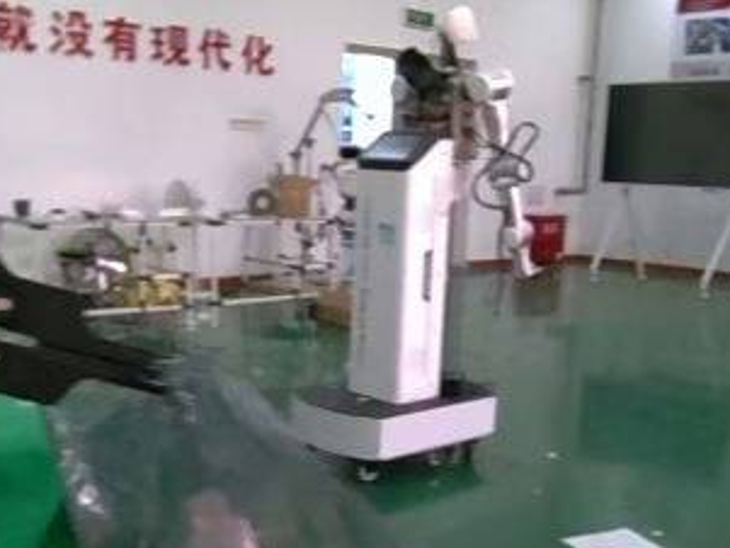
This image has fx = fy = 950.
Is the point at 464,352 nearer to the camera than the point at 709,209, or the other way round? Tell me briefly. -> Should be the point at 464,352.
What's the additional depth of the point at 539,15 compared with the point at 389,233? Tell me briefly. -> Close to 18.0 feet.
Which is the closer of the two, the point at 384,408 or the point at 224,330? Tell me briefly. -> The point at 384,408, I think.
